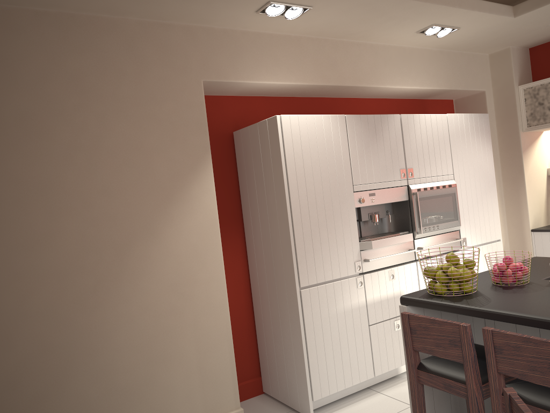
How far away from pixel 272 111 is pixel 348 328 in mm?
2006

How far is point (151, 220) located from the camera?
3.26 metres

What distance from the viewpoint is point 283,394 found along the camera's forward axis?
3.82 metres

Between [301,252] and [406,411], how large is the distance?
4.58 ft

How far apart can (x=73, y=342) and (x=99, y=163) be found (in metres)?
1.14

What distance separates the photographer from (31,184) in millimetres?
2888

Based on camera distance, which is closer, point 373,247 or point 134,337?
point 134,337

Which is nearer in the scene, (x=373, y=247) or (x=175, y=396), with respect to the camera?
(x=175, y=396)

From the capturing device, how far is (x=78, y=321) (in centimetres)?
299

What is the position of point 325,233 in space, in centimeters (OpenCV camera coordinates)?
(39, 23, 366)

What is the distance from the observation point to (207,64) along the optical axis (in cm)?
354

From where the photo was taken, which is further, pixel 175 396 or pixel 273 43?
pixel 273 43

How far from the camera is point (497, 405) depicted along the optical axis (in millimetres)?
2007

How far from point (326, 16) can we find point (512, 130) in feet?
9.13

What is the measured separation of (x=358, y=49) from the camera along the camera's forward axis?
14.2ft

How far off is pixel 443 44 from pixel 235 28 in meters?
2.31

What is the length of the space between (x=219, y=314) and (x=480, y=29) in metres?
3.49

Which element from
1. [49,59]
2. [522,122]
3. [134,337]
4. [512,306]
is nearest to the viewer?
[512,306]

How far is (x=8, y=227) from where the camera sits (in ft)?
9.23

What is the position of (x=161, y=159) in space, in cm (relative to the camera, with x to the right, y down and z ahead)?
(-79, -30, 332)

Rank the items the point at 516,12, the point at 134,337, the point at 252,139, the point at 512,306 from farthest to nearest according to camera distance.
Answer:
the point at 516,12
the point at 252,139
the point at 134,337
the point at 512,306

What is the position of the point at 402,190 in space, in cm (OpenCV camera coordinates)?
(111, -11, 413)

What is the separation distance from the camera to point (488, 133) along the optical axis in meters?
4.80
